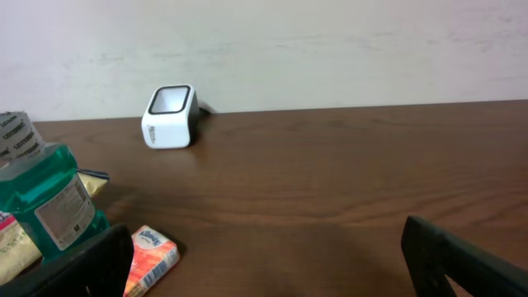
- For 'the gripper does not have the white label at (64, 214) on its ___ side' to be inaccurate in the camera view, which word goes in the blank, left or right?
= left
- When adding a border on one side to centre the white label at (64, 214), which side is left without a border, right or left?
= right
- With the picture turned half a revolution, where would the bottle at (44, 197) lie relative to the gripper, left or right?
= right
